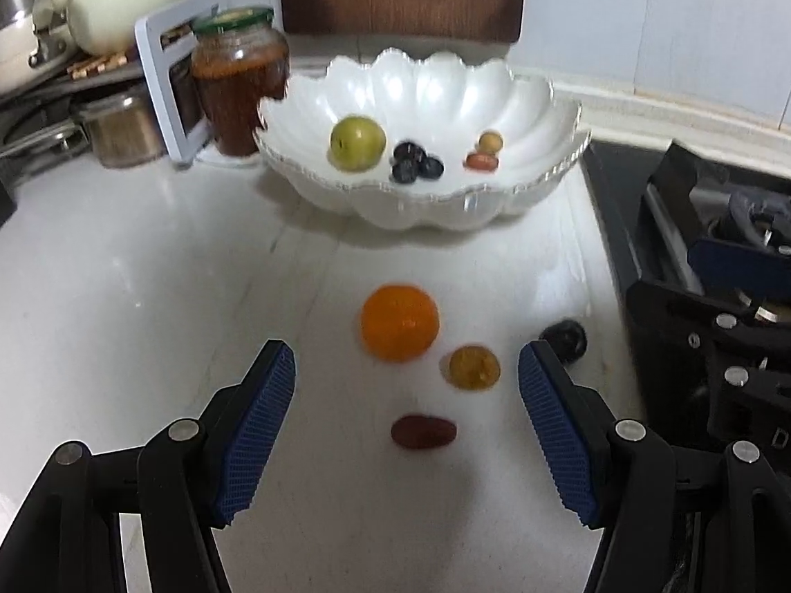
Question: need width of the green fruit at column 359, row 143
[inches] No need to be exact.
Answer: Maybe 2 in.

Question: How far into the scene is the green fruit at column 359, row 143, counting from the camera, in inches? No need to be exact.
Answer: It's 14 in away.

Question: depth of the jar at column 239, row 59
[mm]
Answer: Estimated at 350 mm.

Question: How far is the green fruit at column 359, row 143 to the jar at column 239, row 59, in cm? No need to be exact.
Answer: 14 cm

